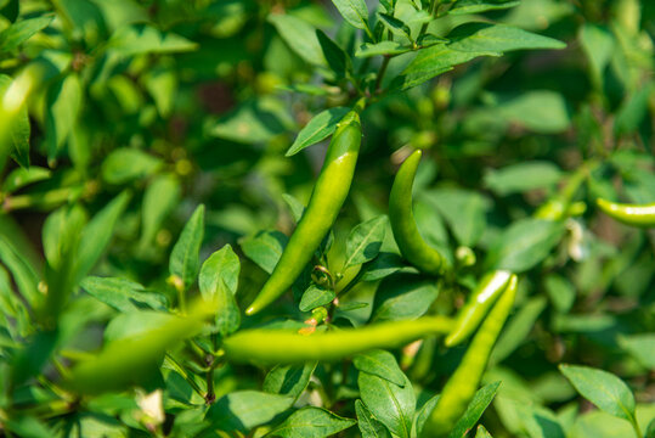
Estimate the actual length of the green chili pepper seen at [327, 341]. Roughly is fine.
about 7 cm
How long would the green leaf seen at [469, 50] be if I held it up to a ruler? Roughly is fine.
about 6 cm
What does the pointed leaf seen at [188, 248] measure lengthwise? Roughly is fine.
about 3 cm
